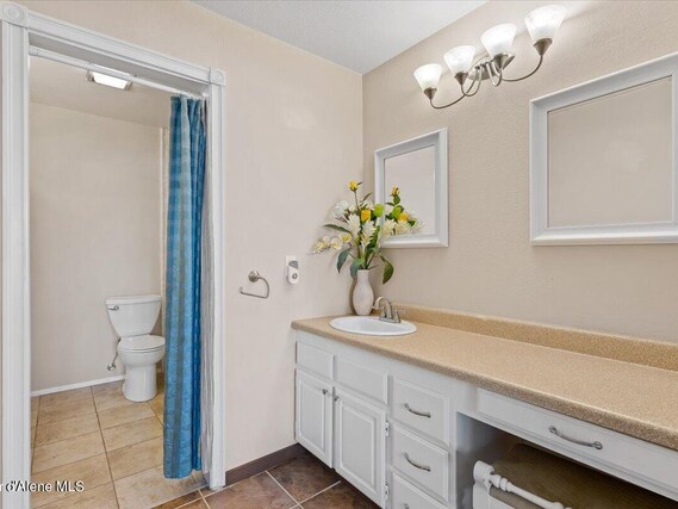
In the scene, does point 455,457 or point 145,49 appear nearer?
point 455,457

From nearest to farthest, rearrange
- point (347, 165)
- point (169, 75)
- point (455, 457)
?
point (455, 457), point (169, 75), point (347, 165)

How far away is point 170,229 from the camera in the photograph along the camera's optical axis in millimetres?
1719

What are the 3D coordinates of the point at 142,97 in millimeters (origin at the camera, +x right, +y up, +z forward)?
(-1509, 1210, 2673)

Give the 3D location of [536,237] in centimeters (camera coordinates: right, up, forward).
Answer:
(85, 7, 146)

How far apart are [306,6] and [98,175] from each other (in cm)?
244

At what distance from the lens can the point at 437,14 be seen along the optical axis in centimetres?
175

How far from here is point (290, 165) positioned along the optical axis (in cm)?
203

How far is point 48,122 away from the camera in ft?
9.33

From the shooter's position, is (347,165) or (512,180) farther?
(347,165)

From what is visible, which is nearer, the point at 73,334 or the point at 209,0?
the point at 209,0

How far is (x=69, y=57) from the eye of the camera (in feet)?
4.80

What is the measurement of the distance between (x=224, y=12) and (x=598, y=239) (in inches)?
79.1

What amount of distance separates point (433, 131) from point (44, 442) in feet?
9.72

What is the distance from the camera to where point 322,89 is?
2175mm

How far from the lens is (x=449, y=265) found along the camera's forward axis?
1.83 m

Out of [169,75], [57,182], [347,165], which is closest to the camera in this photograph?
[169,75]

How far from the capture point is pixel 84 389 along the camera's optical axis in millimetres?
2980

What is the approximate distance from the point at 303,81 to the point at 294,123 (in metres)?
0.27

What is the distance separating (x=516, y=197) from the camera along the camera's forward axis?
61.0 inches

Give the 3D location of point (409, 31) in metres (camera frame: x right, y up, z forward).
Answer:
(0.39, 1.23, 1.89)

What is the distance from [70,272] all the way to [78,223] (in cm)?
42

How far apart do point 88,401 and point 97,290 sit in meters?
0.91
